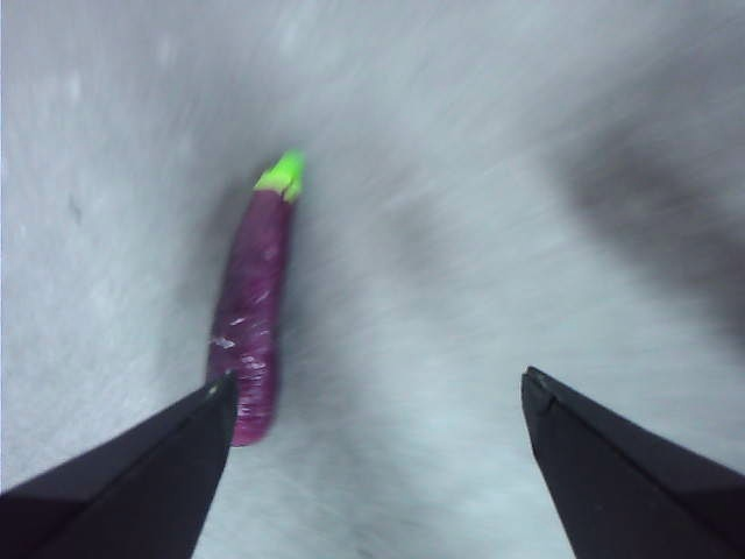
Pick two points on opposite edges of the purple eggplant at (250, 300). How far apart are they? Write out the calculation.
Actual size ≈ 15.6 cm
Endpoints: (234, 445), (266, 171)
Size in the image = √((266 − 234)² + (445 − 171)²) = 276 px
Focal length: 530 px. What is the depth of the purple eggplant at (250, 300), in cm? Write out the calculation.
Distance = focal length × actual size ÷ size in the image = 530 × 15.6 ÷ 276 = 30.0 cm
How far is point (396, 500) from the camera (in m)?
0.294
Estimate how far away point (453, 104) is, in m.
0.346
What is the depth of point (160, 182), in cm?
33.4
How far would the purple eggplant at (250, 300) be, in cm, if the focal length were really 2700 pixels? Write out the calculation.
Distance = focal length × actual size ÷ size in the image = 2700 × 15.6 ÷ 276 = 152.6 cm
